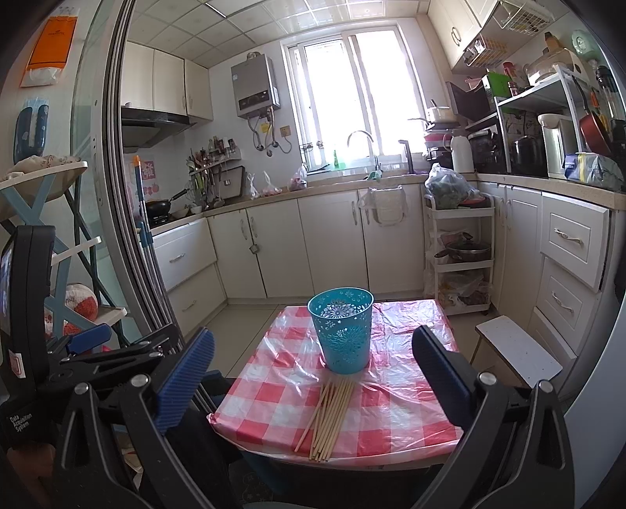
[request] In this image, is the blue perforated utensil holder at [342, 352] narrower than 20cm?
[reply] Yes
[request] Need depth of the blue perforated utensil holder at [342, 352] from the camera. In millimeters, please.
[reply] 457mm
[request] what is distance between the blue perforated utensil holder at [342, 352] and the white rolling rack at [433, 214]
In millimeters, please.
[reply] 876mm
